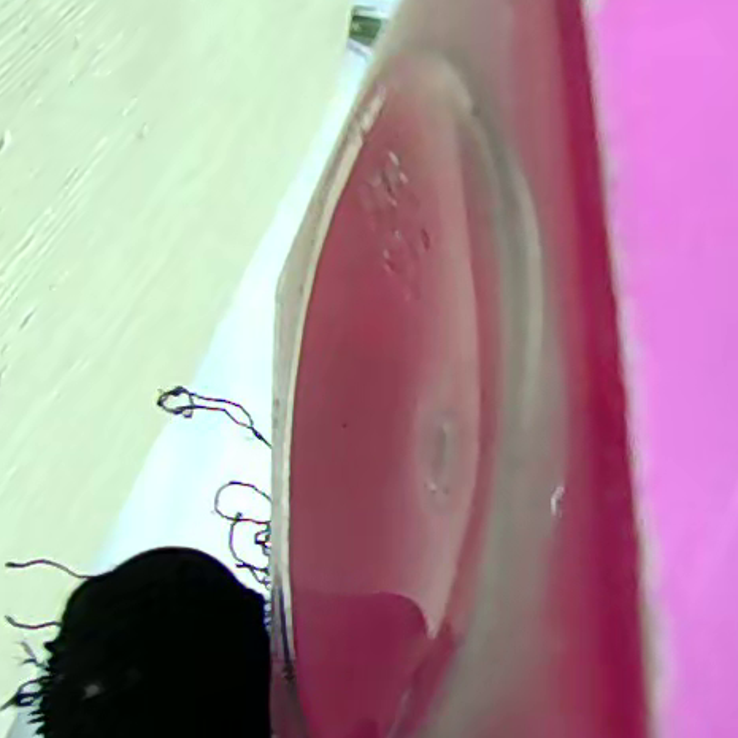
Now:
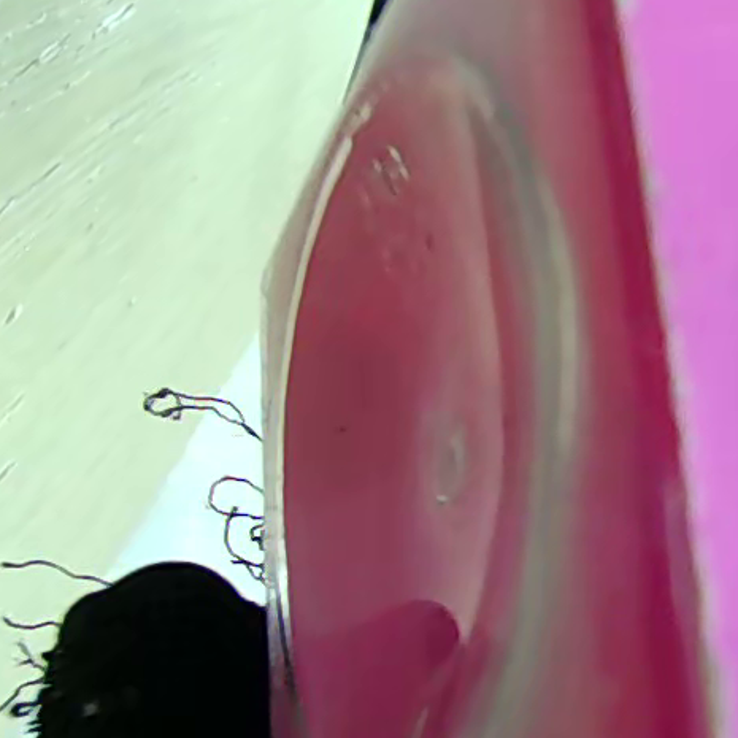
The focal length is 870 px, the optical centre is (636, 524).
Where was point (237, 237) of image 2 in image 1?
[258, 63]
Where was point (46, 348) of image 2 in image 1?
[50, 183]
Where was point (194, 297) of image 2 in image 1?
[217, 131]
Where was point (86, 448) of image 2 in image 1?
[118, 295]
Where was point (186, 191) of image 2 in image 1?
[188, 5]
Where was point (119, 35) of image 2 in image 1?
out of view
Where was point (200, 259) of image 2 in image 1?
[218, 87]
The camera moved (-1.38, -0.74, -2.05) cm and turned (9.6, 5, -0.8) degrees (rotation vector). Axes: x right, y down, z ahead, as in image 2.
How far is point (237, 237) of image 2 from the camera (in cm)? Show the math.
Same point in image 1: (258, 63)
Lens distortion: small
Corrected for the turn = (258, 63) rotated by (-9.6, -5, 0.8) degrees = (201, 216)
Shift in x = 201 - 237 = -36 px
Pixels from centre = 201 - 636 = -435 px
Depth = (focal length * move right - pixels from centre * move ahead) / shift = (870 * (-1.38) - (-435) * (-2.05)) / (-36) = (-1200.6 - 891.75) / (-36) = -2092.35 / (-36) = 58.1 cm
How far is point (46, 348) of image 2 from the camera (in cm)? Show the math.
Same point in image 1: (50, 183)
Lens distortion: small
Corrected for the turn = (50, 183) rotated by (-9.6, -5, 0.8) degrees = (-29, 318)
Shift in x = -29 - 46 = -75 px
Pixels from centre = -29 - 636 = -665 px
Depth = (focal length * move right - pixels from centre * move ahead) / shift = (870 * (-1.38) - (-665) * (-2.05)) / (-75) = (-1200.6 - 1363.25) / (-75) = -2563.85 / (-75) = 34.2 cm
